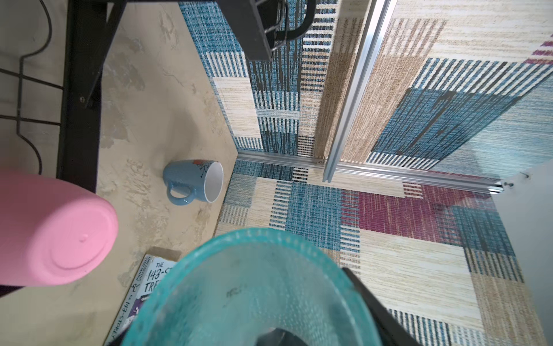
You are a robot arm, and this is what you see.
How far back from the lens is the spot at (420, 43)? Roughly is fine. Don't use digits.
Three hundred seventy-two millimetres.

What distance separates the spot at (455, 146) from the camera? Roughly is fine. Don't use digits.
Five hundred sixty-four millimetres.

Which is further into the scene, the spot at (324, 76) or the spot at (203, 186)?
The spot at (324, 76).

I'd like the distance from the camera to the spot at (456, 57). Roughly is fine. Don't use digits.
Three hundred seventy-five millimetres.

